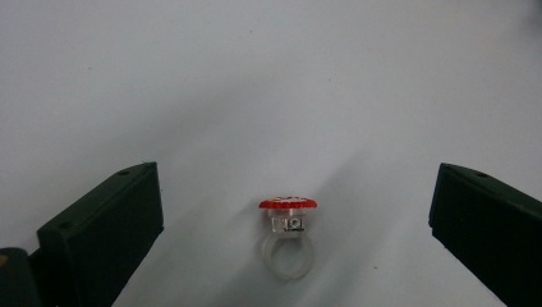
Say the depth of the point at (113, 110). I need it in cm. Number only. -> 13.5
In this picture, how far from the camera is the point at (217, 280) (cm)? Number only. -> 11.6
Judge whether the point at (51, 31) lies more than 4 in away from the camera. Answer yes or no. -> yes
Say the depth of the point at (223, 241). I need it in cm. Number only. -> 12.3
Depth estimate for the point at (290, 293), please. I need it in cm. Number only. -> 12.0
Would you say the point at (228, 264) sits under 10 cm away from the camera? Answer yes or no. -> no
